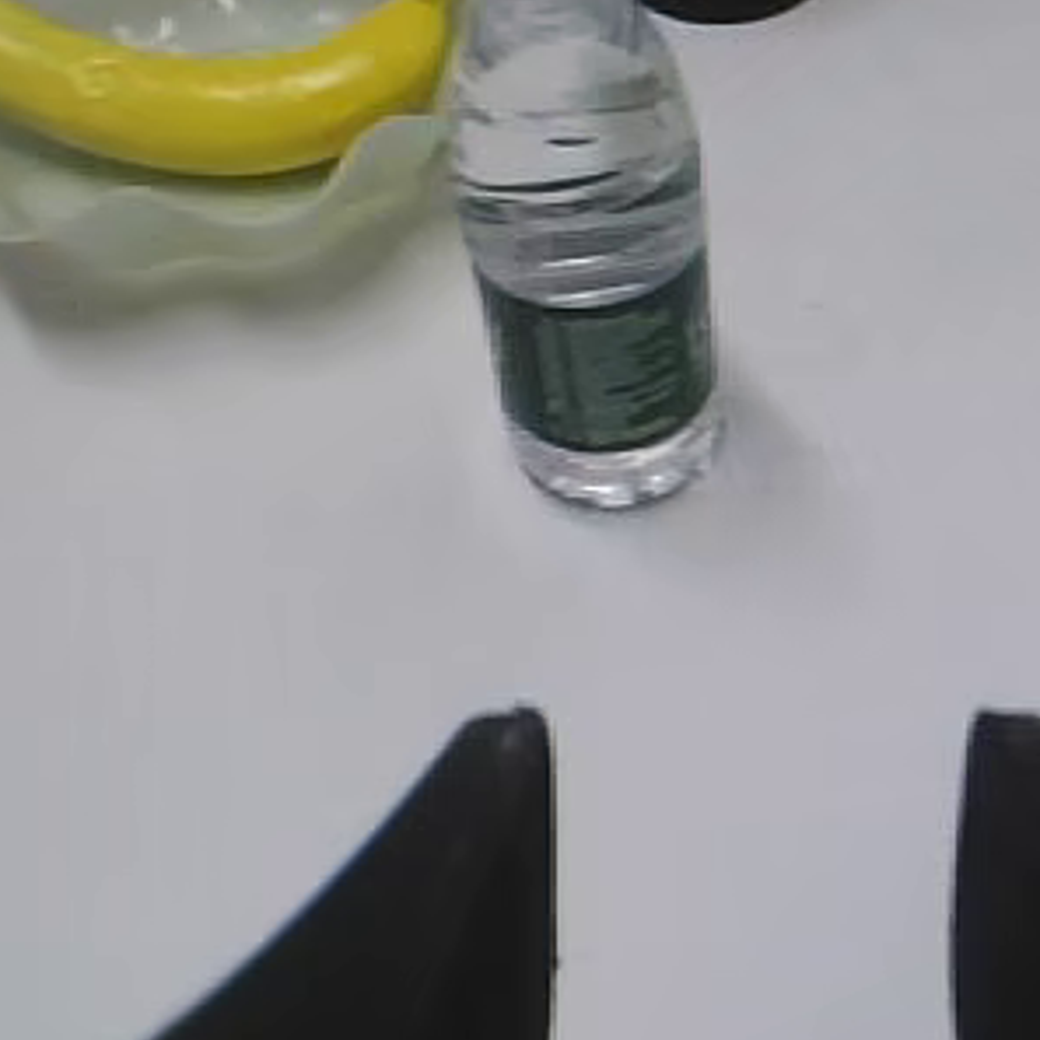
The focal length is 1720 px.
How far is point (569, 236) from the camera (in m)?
0.387
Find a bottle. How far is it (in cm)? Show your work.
Pixel: (576, 131)
Opposite edges: (456, 187), (697, 168)
Size in the image = √((697 − 456)² + (187 − 168)²) = 242 px
Real size ≈ 5.3 cm
Depth = focal length × real size / size in the image = 1720 × 5.3 / 242 = 37.7 cm
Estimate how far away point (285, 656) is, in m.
0.425
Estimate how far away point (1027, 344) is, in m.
0.488
